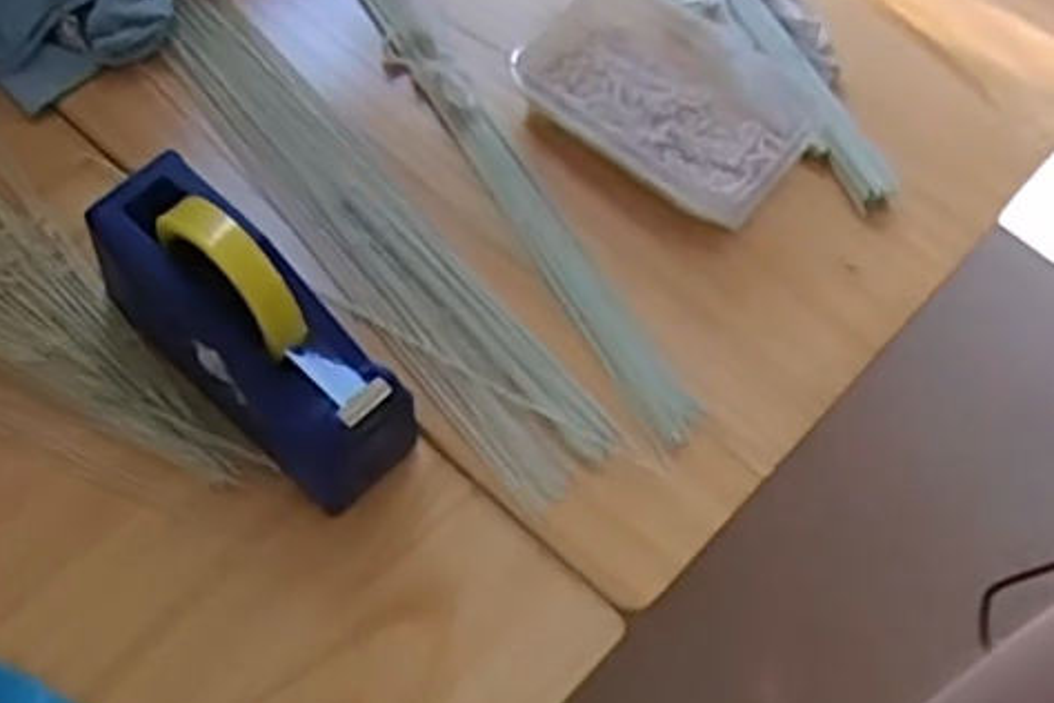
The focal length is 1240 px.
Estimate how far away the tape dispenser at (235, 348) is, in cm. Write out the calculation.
Edge pixels: (107, 193), (388, 474)
Physical size ≈ 22.1 cm
Apparent size = sqrt((388 - 107)^2 + (474 - 193)^2) = 397 px
Depth = focal length * physical size / apparent size = 1240 * 22.1 / 397 = 69.0 cm
